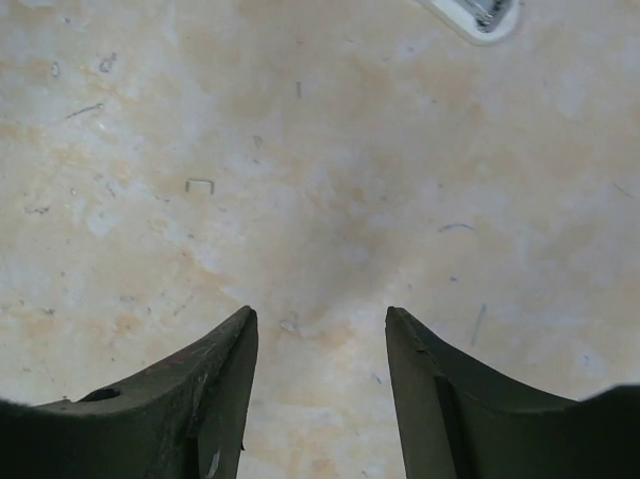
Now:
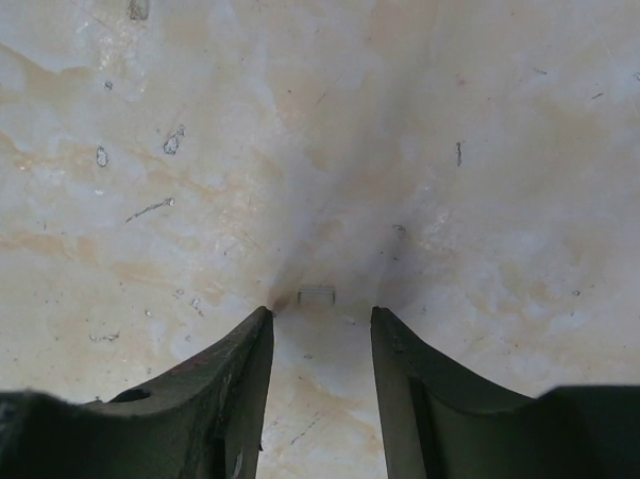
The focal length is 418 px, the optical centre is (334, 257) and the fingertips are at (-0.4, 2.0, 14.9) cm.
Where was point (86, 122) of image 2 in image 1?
[47, 44]
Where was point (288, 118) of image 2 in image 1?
[187, 55]
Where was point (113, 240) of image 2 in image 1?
[55, 131]
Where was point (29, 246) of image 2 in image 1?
out of view
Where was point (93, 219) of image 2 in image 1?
[41, 113]
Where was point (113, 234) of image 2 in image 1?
[55, 125]
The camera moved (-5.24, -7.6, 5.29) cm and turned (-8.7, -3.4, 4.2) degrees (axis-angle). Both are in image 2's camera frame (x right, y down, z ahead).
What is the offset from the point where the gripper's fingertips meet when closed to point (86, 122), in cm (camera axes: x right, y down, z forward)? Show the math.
Same point in image 1: (47, 44)
Lens distortion: small
Corrected for the turn = (47, 44) rotated by (8.7, 3.4, -4.2) degrees = (41, -9)
Shift in y = -9 - 122 = -131 px
Pixels from centre = -9 - 257 = -266 px
Depth = (focal length · move down - pixels from centre · move ahead) / shift = (418 · (-7.6) - (-266) · 5.29) / (-131) = (-3176.8 - (-1407.14)) / (-131) = -1769.66 / (-131) = 13.5 cm
Right of the camera = (x - centre x) · depth / focal length = (86 - 334) · 13.5 / 418 = -8.0 cm
Down from the camera = (y - centre y) · depth / focal length = (122 - 257) · 13.5 / 418 = -4.4 cm
Offset = (right, down, depth) - fingertips = (-8.0, -4.4, 13.5) - (-0.4, 2.0, 14.9) = (-7.6, -6.4, -1.4) cm
Between the fingers? no
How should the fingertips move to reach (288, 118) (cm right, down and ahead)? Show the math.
Same point in image 1: (187, 55)
Lens distortion: small
Corrected for the turn = (187, 55) rotated by (8.7, 3.4, -4.2) degrees = (185, -13)
Shift in y = -13 - 118 = -131 px
Pixels from centre = -13 - 257 = -270 px
Depth = (focal length · move down - pixels from centre · move ahead) / shift = (418 · (-7.6) - (-270) · 5.29) / (-131) = (-3176.8 - (-1428.3)) / (-131) = -1748.5 / (-131) = 13.3 cm
Right of the camera = (x - centre x) · depth / focal length = (288 - 334) · 13.3 / 418 = -1.5 cm
Down from the camera = (y - centre y) · depth / focal length = (118 - 257) · 13.3 / 418 = -4.4 cm
Offset = (right, down, depth) - fingertips = (-1.5, -4.4, 13.3) - (-0.4, 2.0, 14.9) = (-1.1, -6.4, -1.6) cm
Between the fingers? no
